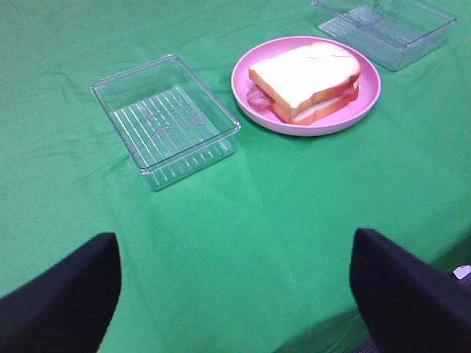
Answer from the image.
how far till the fingertips are even with the bread slice at <306, 75>
That'd be 400 mm.
How far should the end effector advance along its axis to be level with the plate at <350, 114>?
390 mm more.
How far must I translate sideways so my jaws align with the bread slice at <306, 75>?
Estimate: 104 mm right.
To center the gripper on the plate, go left or right?
Right, as far as I can tell.
